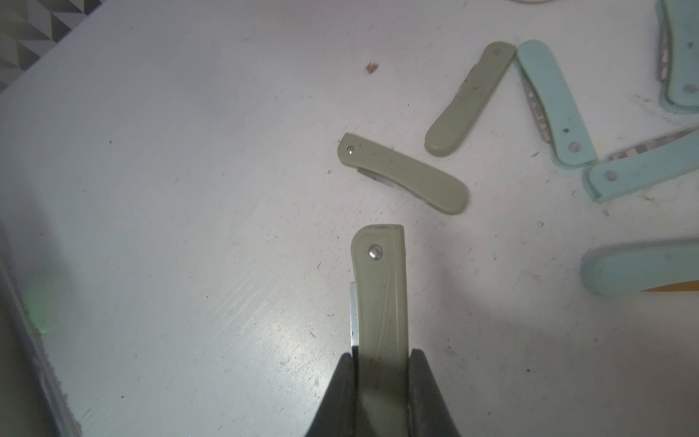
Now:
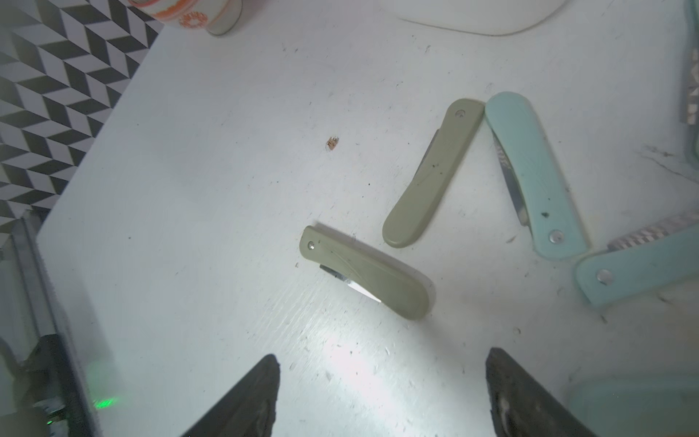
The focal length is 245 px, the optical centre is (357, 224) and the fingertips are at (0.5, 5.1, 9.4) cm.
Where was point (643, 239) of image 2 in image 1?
[635, 153]
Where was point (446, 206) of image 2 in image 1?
[480, 126]
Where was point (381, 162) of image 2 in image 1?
[421, 88]
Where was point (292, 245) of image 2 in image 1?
[325, 154]
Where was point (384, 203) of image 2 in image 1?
[423, 121]
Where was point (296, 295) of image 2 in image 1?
[327, 199]
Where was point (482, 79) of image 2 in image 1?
[511, 33]
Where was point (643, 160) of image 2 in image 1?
[631, 102]
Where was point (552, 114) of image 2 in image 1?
[568, 62]
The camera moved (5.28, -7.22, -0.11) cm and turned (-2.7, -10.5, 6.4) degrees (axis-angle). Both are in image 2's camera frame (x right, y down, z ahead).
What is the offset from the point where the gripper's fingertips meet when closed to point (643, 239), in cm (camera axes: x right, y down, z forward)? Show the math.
In image 1: (635, 153)
Lens distortion: small
Corrected for the turn = (635, 153) rotated by (2.7, 10.5, -6.4) degrees = (760, 74)
Shift in y = 74 - 239 = -165 px
Pixels from centre = 74 - 224 = -150 px
Depth = (focal length × move down - pixels from centre × move ahead) / shift = (245 × (-7.22) - (-150) × (-0.11)) / (-165) = (-1768.9 - 16.5) / (-165) = -1785.4 / (-165) = 10.8 cm
Right of the camera = (x - centre x) × depth / focal length = (643 - 357) × 10.8 / 245 = 12.6 cm
Down from the camera = (y - centre y) × depth / focal length = (239 - 224) × 10.8 / 245 = 0.7 cm
Offset = (right, down, depth) - fingertips = (12.6, 0.7, 10.8) - (0.5, 5.1, 9.4) = (12.1, -4.4, 1.4) cm
Between the fingers? no
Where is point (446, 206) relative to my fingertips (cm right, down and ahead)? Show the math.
In image 1: (480, 126)
Lens distortion: small
Corrected for the turn = (480, 126) rotated by (2.7, 10.5, -6.4) degrees = (532, 82)
Shift in y = 82 - 206 = -124 px
Pixels from centre = 82 - 224 = -142 px
Depth = (focal length × move down - pixels from centre × move ahead) / shift = (245 × (-7.22) - (-142) × (-0.11)) / (-124) = (-1768.9 - 15.62) / (-124) = -1784.52 / (-124) = 14.4 cm
Right of the camera = (x - centre x) × depth / focal length = (446 - 357) × 14.4 / 245 = 5.2 cm
Down from the camera = (y - centre y) × depth / focal length = (206 - 224) × 14.4 / 245 = -1.1 cm
Offset = (right, down, depth) - fingertips = (5.2, -1.1, 14.4) - (0.5, 5.1, 9.4) = (4.7, -6.2, 5.0) cm
Between the fingers? no
